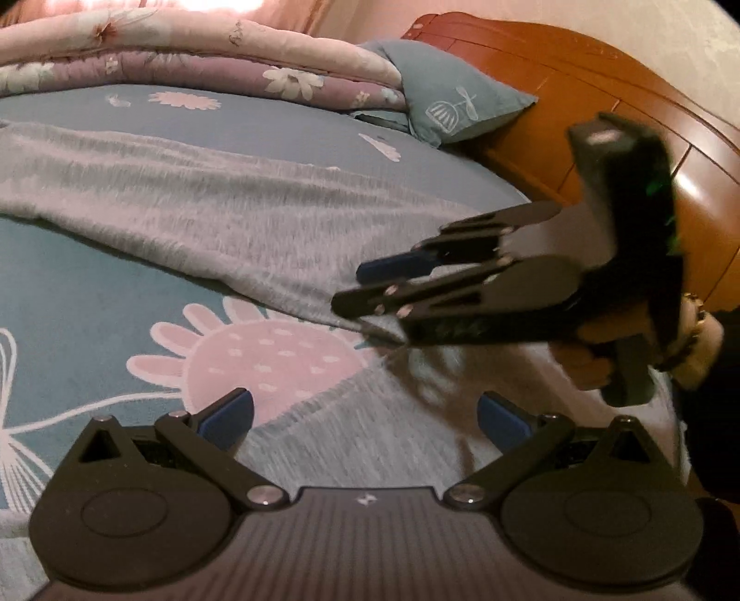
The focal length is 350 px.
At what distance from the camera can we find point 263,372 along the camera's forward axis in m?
0.158

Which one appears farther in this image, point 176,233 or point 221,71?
point 221,71

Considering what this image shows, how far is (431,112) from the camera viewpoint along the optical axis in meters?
0.838

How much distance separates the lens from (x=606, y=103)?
0.673 m

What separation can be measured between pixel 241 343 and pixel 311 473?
0.252 ft

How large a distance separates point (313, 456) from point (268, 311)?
0.304ft

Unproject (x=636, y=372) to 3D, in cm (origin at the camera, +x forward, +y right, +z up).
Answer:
(15.9, 16.6, -4.1)

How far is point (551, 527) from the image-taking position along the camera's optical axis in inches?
1.72

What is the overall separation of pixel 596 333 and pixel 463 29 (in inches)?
59.85

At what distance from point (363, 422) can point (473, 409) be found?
0.068m

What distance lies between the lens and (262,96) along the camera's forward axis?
0.684 meters

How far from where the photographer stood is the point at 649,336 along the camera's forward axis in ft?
0.450

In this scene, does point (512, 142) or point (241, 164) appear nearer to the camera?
point (241, 164)

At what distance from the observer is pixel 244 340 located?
0.168m

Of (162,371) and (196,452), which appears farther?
(162,371)

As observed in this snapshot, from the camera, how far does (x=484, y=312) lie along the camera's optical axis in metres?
0.129

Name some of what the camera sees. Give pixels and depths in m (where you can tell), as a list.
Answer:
- folded quilt (185,46): 0.515 m
- pink dotted flower (273,356): 0.168 m
- grey trousers (222,217): 0.232 m
- bedsheet (83,296): 0.137 m
- pillow (453,97): 0.821 m
- headboard (578,116)

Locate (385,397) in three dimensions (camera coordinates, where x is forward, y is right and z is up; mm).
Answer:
(162, 9, -44)
